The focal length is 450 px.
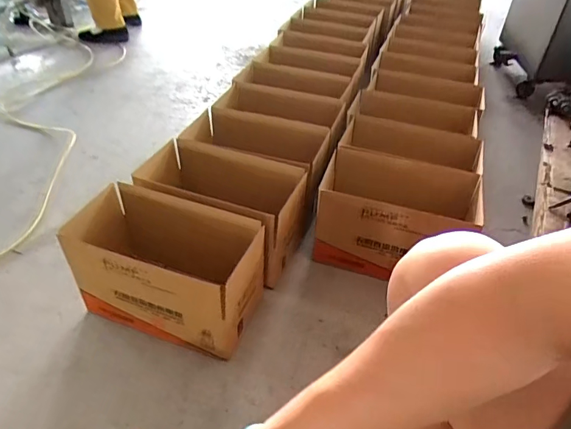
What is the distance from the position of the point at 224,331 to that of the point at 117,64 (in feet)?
4.824

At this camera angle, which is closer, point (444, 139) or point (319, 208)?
point (319, 208)

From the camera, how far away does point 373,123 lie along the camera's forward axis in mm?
1173

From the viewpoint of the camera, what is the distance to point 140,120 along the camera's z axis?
56.40 inches

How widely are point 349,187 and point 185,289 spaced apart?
501mm

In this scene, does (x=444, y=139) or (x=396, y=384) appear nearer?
(x=396, y=384)

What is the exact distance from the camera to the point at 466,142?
1.169 m

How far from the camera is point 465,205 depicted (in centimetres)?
108.7

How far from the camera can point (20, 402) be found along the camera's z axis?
0.786 m

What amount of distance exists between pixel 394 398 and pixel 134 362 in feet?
2.157

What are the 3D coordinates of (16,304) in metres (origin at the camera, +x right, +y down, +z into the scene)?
(-0.566, 0.189, 0.959)

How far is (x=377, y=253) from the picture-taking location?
1010 millimetres

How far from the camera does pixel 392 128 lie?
3.729 feet

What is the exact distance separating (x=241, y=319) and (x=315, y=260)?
25.4 centimetres

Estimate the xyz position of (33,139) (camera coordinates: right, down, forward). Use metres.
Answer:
(-0.795, -0.237, 1.437)

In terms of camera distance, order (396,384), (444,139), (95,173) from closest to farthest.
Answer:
(396,384) < (444,139) < (95,173)

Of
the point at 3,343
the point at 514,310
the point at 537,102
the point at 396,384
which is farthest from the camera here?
the point at 537,102

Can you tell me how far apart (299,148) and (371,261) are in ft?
1.192

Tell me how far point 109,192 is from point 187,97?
0.836 m

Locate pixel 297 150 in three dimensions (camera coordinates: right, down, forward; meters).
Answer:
(0.032, -0.170, 1.209)

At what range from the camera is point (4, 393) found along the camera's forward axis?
80.2 cm

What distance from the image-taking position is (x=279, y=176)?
1.004m

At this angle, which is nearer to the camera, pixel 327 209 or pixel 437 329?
pixel 437 329
